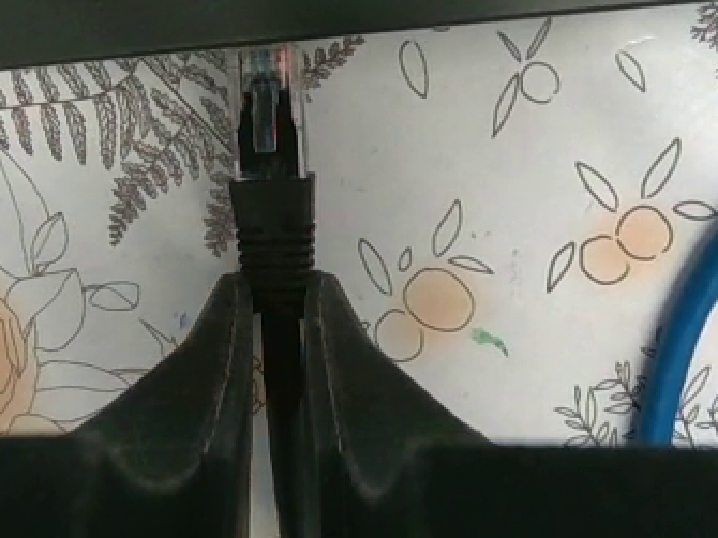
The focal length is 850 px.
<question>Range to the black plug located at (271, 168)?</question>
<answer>I'd say 0.131 m.</answer>
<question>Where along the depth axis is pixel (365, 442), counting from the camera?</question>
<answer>Around 0.079 m.</answer>
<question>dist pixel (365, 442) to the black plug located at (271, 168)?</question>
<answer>Just about 0.063 m.</answer>
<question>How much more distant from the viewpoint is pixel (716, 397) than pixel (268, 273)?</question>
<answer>Looks like 0.022 m.</answer>
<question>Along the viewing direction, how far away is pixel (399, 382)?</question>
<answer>Roughly 0.098 m from the viewpoint.</answer>
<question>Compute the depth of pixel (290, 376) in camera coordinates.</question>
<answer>It's 0.135 m away.</answer>
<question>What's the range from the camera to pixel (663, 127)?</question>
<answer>It's about 0.143 m away.</answer>
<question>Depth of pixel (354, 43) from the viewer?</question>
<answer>0.142 m, roughly.</answer>
